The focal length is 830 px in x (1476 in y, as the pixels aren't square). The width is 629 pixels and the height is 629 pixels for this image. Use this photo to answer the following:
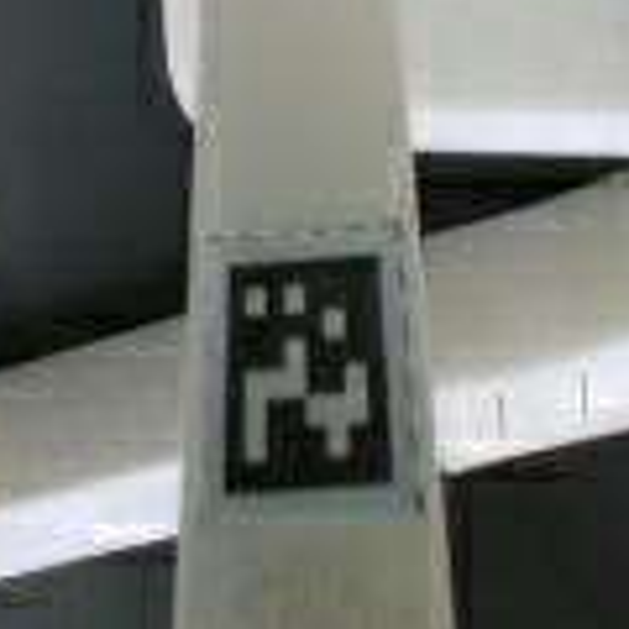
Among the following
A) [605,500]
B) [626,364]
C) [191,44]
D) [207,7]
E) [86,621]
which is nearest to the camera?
[207,7]

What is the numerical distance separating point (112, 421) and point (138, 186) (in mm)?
42

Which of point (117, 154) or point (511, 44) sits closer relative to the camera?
point (511, 44)

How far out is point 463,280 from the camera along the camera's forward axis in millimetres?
219

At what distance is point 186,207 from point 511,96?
91mm

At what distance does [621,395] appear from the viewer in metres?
0.21

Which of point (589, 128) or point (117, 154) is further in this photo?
point (117, 154)

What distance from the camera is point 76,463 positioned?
235 millimetres

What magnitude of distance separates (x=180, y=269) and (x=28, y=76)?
0.05 m

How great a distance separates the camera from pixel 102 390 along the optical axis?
24.1 centimetres

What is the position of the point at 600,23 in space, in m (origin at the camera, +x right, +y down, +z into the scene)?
(0.061, -0.035, 0.182)

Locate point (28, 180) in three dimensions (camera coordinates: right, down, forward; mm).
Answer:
(-77, -20, 219)

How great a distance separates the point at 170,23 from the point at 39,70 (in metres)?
0.06

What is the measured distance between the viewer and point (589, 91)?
6.83 inches

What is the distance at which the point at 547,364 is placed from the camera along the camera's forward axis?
0.674 feet

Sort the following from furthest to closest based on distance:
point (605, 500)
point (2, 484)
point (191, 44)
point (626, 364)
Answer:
point (605, 500), point (2, 484), point (626, 364), point (191, 44)

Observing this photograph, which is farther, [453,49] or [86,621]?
[86,621]

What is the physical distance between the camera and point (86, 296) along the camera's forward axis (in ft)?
0.79

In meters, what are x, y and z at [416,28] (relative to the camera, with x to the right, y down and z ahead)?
(0.022, -0.034, 0.179)

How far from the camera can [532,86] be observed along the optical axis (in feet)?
0.57

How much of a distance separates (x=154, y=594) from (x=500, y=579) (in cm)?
12.9

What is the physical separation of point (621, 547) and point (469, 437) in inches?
4.12

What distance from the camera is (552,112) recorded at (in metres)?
0.17
